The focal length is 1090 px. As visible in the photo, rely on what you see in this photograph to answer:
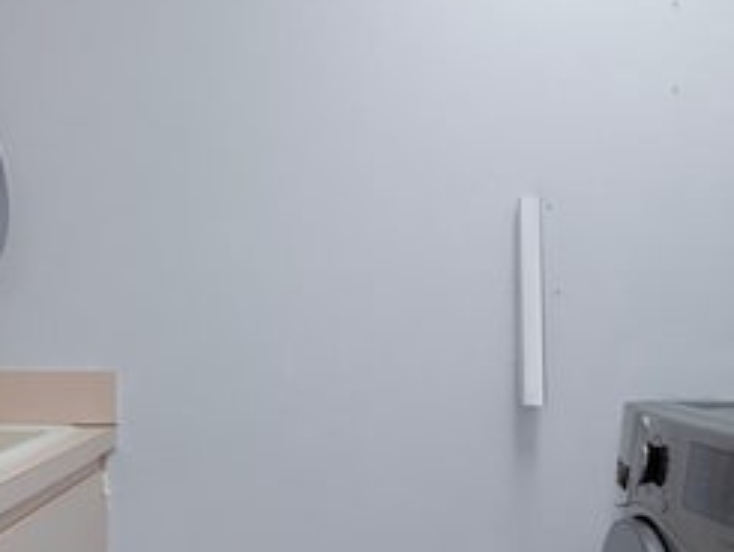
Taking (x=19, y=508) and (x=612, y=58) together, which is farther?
(x=612, y=58)

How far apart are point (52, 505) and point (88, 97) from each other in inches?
32.2

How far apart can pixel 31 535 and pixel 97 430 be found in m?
0.50

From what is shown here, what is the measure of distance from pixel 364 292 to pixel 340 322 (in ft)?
0.23

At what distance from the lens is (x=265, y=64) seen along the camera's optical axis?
203 centimetres

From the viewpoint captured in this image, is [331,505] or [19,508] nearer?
[19,508]

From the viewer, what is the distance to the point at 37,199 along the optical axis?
6.58 feet

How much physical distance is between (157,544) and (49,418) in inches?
12.0

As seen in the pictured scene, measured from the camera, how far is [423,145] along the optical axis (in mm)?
2028

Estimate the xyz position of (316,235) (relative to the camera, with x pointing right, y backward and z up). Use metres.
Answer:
(-0.10, -2.02, 0.07)

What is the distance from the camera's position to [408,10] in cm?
204

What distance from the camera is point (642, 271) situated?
6.65ft

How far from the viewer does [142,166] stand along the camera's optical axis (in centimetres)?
202

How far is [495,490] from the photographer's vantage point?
199 centimetres

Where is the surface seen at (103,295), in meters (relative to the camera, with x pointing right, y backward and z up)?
(-0.49, -2.00, -0.04)

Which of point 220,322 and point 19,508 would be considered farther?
point 220,322

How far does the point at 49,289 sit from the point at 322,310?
0.51 metres

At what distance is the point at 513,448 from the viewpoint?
6.55 ft

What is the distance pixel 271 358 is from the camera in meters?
2.00

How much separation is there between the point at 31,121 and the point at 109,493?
0.70 metres

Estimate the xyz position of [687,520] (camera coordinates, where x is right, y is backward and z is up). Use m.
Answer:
(0.39, -1.34, -0.30)
